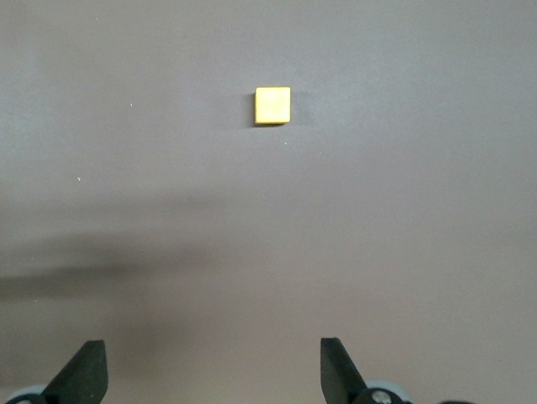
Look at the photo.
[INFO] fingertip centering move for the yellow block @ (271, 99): 6 centimetres right; 18 centimetres up
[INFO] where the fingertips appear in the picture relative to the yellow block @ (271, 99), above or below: below
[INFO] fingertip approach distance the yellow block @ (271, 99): 40 centimetres
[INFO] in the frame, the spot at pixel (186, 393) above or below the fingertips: below
